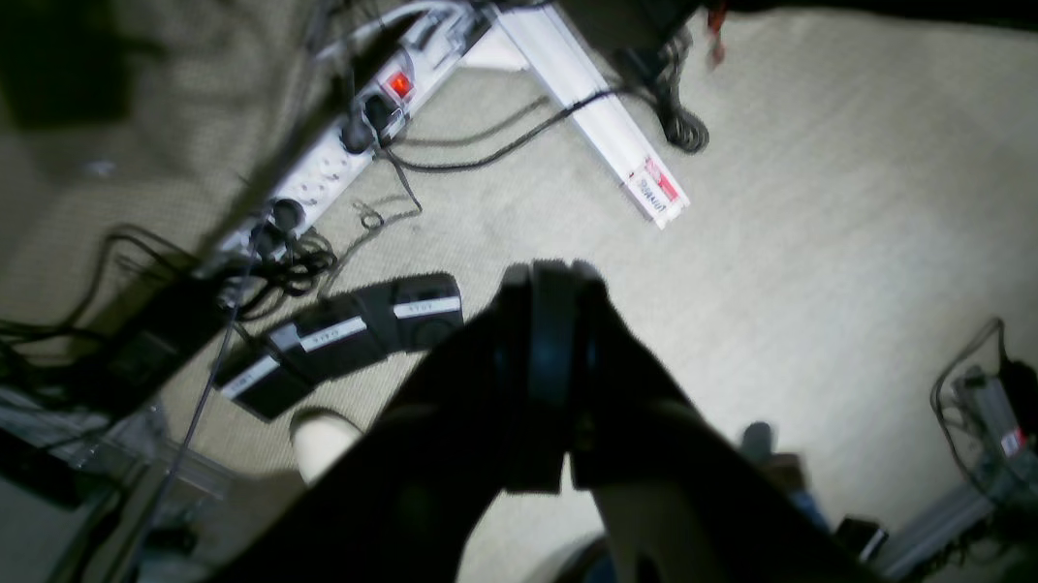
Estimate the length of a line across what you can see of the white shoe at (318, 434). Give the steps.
Actual span ≈ 9.0 cm
Edges: (294, 459), (338, 415)
Span in the image = sqrt((338 - 294)^2 + (459 - 415)^2) = 62 px
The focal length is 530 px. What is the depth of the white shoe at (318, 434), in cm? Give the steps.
Distance from the camera = focal length * actual span / span in the image = 530 * 9.0 / 62 = 76.9 cm
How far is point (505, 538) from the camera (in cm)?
103.3
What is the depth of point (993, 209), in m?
1.01
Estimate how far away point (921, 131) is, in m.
0.89
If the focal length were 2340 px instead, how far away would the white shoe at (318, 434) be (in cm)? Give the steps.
Distance from the camera = focal length * actual span / span in the image = 2340 * 9.0 / 62 = 339.7 cm
